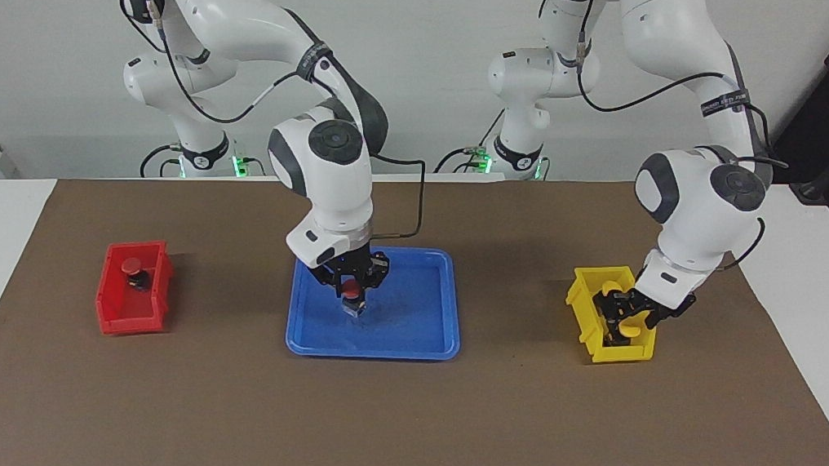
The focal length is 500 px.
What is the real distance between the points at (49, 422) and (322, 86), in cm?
74.3
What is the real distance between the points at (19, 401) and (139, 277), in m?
0.300
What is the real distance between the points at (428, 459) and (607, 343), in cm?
40.3
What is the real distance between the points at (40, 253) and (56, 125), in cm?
95.9
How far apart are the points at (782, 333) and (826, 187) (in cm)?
49.7
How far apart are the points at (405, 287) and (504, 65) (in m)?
0.546
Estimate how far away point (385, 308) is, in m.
1.030
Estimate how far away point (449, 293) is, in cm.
103.9
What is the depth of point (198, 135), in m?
1.222
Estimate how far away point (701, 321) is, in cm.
102.7
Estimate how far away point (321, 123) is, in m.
0.632
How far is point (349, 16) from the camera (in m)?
1.537
